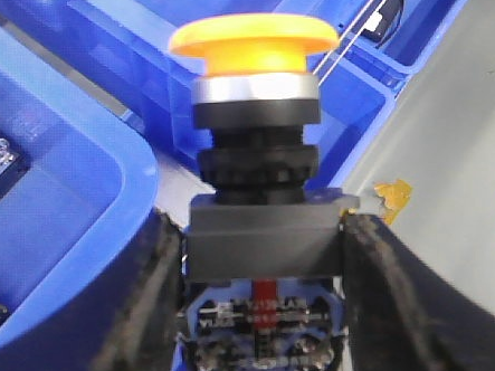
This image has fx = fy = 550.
How long is the yellow button from one end to the other in mm? 38mm
Edge to edge, how wide is the yellow button in mm? 12mm
Is the yellow button farther from the camera than the blue crate at (55, 248), or is it the other way around? the blue crate
